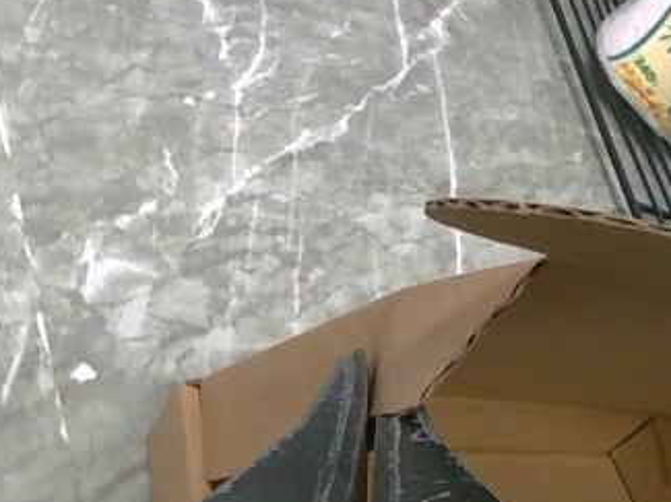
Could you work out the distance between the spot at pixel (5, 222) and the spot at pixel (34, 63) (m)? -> That's roughly 0.066 meters.
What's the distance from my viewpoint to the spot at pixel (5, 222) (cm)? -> I'd say 25.0 centimeters.
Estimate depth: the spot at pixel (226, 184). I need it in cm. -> Close to 30.1 centimeters.
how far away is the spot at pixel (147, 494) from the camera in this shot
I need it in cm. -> 22.6 centimeters from the camera.
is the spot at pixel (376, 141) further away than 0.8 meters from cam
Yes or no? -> No
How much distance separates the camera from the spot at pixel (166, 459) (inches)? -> Close to 8.4 inches.
